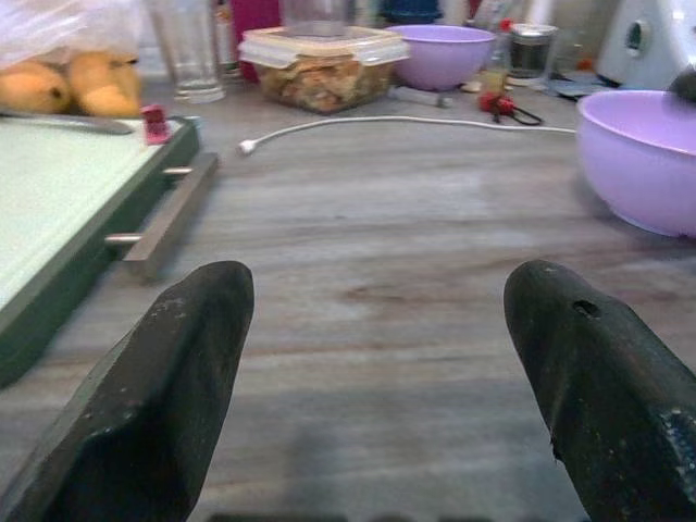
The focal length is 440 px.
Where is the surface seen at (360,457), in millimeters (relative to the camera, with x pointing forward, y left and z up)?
(139, -3, -63)

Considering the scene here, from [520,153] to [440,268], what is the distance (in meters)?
0.188

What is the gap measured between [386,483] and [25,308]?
0.146 m

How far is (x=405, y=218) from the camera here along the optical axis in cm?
26.8

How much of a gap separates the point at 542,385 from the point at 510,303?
0.021 meters

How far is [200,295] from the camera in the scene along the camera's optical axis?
7.8 centimetres

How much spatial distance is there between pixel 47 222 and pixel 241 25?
15.41 inches

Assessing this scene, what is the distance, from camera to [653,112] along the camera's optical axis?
11.59 inches

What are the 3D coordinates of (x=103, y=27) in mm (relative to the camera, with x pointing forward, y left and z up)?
(377, 212, 198)

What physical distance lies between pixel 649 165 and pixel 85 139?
1.176 feet

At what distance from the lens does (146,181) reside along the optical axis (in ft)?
0.877

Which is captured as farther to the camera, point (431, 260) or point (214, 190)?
point (214, 190)

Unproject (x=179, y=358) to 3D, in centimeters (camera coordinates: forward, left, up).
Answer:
(6.3, 2.5, -1.4)

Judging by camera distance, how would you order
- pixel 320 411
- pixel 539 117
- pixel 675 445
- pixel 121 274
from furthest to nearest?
1. pixel 539 117
2. pixel 121 274
3. pixel 320 411
4. pixel 675 445

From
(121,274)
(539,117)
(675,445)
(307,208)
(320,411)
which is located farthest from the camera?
(539,117)

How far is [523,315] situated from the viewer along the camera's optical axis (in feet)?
0.309

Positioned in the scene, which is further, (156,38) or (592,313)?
(156,38)

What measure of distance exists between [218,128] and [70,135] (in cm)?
11.8

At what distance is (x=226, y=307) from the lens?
86 mm

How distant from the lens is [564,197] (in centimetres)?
29.3

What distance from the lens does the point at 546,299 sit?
3.35 inches

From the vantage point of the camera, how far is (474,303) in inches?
7.90
